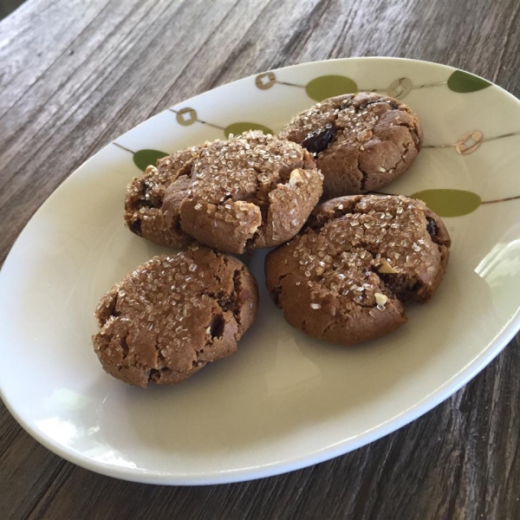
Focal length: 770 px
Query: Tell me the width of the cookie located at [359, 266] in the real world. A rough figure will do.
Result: 0.07 m
